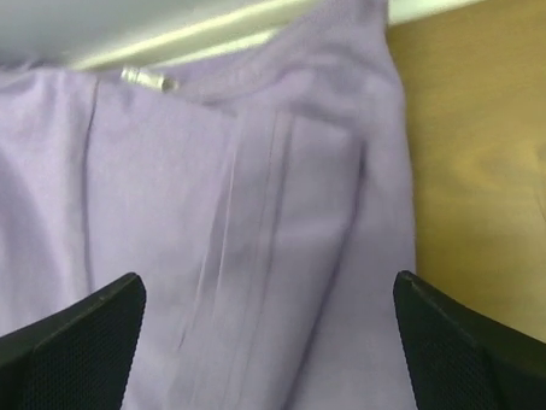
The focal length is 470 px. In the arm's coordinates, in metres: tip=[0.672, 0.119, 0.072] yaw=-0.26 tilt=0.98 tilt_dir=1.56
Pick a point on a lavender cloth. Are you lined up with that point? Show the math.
Lavender cloth: pixel (248, 187)
Going straight down, the gripper lands at: (306, 275)
Error right in the image ≈ -0.024 m
Error up in the image ≈ 0.036 m
Image right, in the arm's axes = (cos(yaw), sin(yaw)) = (cos(-0.26), sin(-0.26)) = (0.966, -0.257)
Image up, in the arm's axes = (-sin(yaw), cos(yaw)) = (0.257, 0.966)
Move = error right × image right + error up × image up = -0.024 × (0.966, -0.257) + 0.036 × (0.257, 0.966) = (-0.014, 0.041) m
New position = tip + move = (0.672, 0.119) + (-0.014, 0.041) = (0.658, 0.160) m
Length of the move = √((-0.014)² + 0.041²) = 0.043 m
Lined up (within 0.02 m)? 0.043 ≥ 0.02, so no
